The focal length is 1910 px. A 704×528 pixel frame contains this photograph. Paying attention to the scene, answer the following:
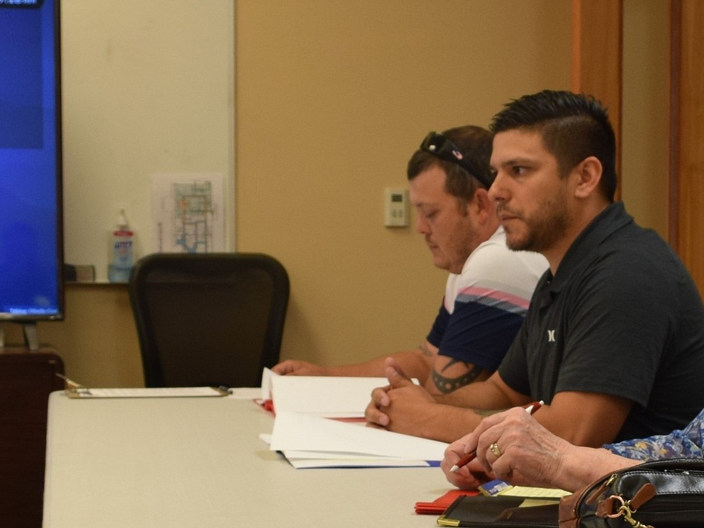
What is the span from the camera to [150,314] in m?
6.59

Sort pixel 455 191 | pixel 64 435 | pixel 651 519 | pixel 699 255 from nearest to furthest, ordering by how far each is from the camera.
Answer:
pixel 651 519, pixel 64 435, pixel 455 191, pixel 699 255

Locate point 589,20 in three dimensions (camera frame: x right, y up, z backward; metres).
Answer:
(0.86, 0.88, -6.90)

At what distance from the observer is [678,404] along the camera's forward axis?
10.9 feet

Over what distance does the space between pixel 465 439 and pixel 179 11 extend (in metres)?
4.40

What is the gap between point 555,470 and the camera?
99.3 inches

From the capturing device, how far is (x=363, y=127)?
287 inches

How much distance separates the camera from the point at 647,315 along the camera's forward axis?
320 cm

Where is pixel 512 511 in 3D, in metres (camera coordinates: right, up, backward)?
(0.20, -0.32, -2.43)

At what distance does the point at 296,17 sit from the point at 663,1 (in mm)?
1421

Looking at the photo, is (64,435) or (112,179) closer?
(64,435)

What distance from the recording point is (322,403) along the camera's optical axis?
424 cm

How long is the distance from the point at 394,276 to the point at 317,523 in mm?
4978

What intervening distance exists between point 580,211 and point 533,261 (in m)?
0.71

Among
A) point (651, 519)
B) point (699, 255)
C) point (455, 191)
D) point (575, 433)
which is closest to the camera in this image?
point (651, 519)

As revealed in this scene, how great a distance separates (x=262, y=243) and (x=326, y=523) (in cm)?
477

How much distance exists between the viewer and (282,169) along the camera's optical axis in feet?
23.6

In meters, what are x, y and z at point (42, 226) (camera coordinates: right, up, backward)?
(-1.04, 0.12, -6.41)

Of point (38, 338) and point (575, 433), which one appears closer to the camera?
point (575, 433)

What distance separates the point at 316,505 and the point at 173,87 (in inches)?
179

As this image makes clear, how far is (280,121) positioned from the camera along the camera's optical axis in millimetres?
7180

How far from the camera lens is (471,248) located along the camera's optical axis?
5092 millimetres

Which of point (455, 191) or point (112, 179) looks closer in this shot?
point (455, 191)
